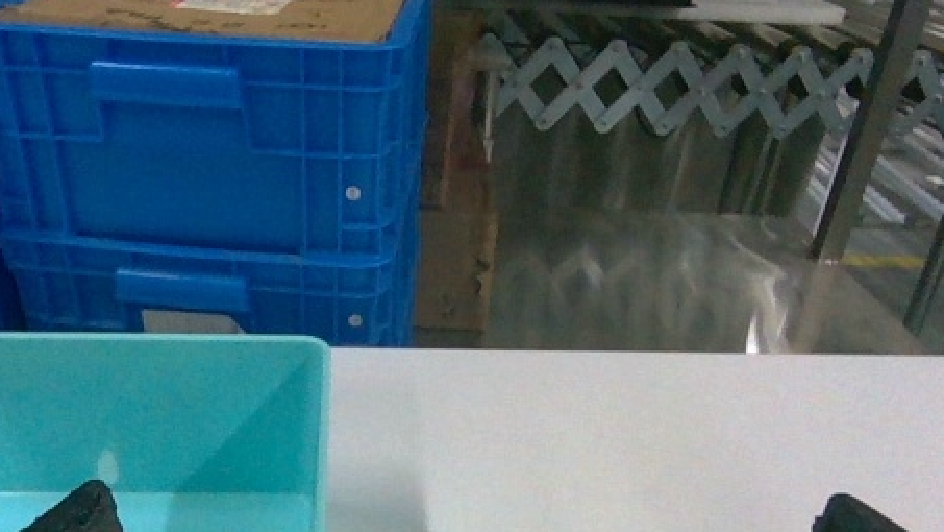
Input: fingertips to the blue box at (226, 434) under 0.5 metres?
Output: Yes.
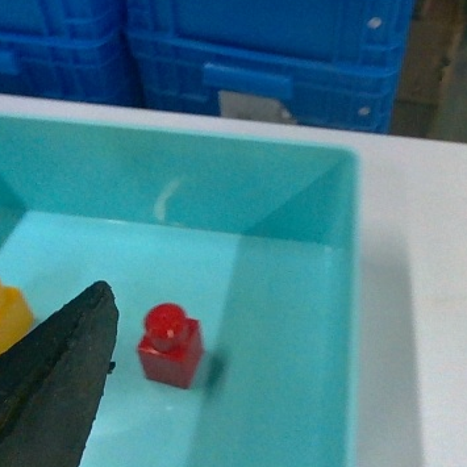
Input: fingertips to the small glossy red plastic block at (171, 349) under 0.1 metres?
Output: No.
